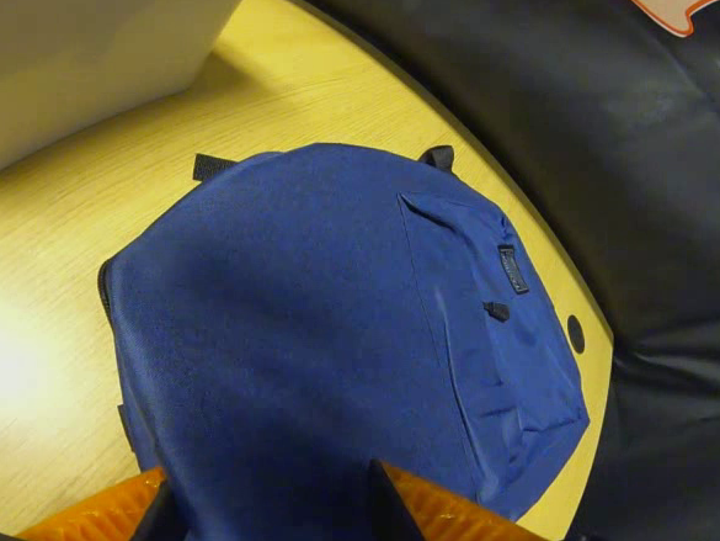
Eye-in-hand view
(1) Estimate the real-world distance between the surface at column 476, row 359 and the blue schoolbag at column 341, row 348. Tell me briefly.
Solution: 11.0cm or so.
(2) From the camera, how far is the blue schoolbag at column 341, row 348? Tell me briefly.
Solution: 18.7cm.
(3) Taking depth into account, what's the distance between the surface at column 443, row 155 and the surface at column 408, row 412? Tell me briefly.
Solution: ~28.8cm
